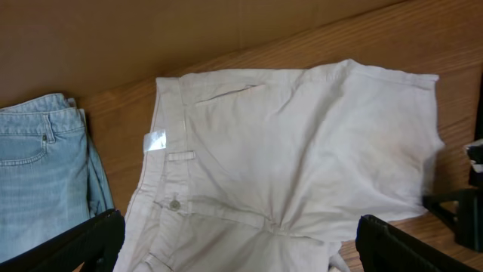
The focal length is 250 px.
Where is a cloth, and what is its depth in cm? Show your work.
Location: (303, 146)
Endpoints: (143, 167), (433, 164)
Size in the image = sqrt((433 - 143)^2 + (167 - 164)^2) = 290 px
Actual size ≈ 50.7 cm
Depth = focal length * actual size / size in the image = 250 * 50.7 / 290 = 43.7 cm
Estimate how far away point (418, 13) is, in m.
0.487
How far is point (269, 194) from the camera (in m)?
0.420
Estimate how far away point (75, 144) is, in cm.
42.2
